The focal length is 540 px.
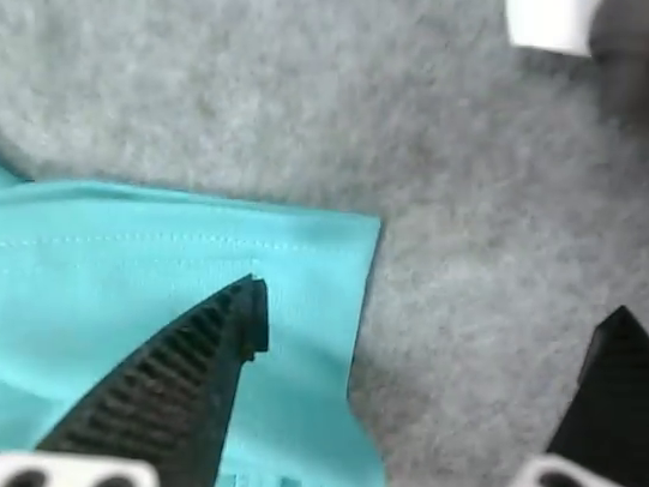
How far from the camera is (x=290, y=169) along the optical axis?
0.132 m

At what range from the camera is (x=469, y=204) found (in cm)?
13.6

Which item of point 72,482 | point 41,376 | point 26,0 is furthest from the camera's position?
point 41,376

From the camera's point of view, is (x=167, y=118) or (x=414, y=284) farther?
(x=414, y=284)

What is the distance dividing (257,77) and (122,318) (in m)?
0.076

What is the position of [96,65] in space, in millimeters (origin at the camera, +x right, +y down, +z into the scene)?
(-52, -40, 120)

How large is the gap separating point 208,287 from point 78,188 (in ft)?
0.136

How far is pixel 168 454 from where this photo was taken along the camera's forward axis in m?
0.082

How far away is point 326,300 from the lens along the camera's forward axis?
0.486 ft

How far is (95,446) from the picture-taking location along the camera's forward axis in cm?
8.2

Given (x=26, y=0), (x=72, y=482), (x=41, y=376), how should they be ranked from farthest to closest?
1. (x=41, y=376)
2. (x=26, y=0)
3. (x=72, y=482)

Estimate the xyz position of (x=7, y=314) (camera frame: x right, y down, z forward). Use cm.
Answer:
(-8.4, 1.9, 14.3)

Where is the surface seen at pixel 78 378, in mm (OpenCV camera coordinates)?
(-65, 35, 142)

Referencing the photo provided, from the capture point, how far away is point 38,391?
14.2cm

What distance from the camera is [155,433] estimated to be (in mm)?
85

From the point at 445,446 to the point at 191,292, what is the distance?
0.091 m

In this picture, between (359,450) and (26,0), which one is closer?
(26,0)

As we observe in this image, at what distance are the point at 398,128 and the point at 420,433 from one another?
0.095 metres

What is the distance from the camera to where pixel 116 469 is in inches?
2.96

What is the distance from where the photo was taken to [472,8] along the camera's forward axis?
11.5 cm

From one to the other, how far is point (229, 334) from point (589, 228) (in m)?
0.092

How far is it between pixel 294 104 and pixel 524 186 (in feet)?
0.192
